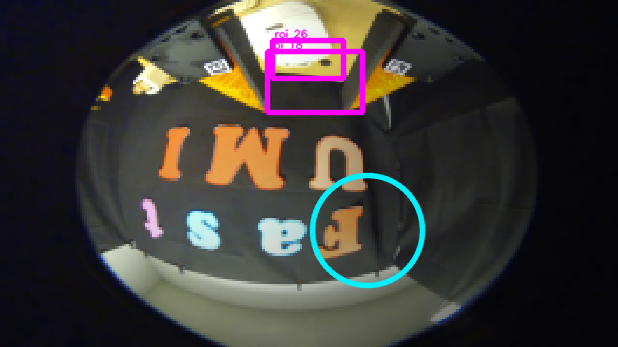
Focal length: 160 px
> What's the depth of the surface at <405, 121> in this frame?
Approximately 706 millimeters.
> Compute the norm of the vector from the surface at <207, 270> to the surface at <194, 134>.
My estimate is 842 millimeters.
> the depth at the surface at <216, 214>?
About 594 millimeters from the camera.
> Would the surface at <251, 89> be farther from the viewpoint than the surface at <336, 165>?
no
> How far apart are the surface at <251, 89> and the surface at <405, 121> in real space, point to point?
That's roughly 880 millimeters.
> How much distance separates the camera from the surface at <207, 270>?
It's about 550 millimeters away.
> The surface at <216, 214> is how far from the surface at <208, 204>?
Approximately 66 millimeters.
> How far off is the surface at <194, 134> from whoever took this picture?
Approximately 579 millimeters.
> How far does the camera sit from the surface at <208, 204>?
I'd estimate 585 millimeters.
